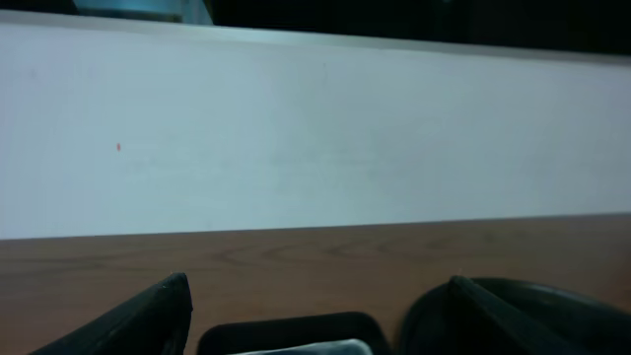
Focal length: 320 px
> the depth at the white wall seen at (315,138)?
about 59.5 centimetres
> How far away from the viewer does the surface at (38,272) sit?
about 45.9 centimetres
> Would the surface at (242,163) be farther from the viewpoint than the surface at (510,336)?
yes
